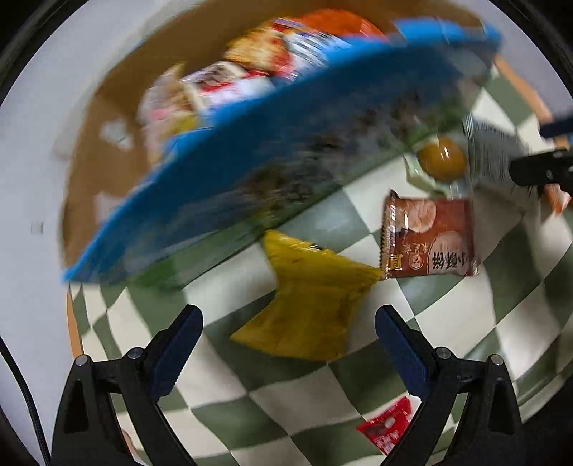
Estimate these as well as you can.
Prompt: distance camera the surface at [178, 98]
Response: 20.2 centimetres

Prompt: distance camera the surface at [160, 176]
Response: 6.9 centimetres

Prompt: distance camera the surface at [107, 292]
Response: 22.0 centimetres

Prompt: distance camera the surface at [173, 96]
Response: 20.2 centimetres

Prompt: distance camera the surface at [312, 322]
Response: 16.4 centimetres

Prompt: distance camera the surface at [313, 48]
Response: 15.3 centimetres

